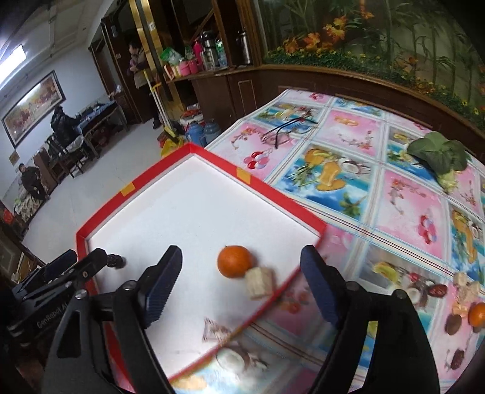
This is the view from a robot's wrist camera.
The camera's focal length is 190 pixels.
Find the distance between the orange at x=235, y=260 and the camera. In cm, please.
It's 15.9 cm away.
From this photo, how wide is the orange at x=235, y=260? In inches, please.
Best guess: 1.3 in.
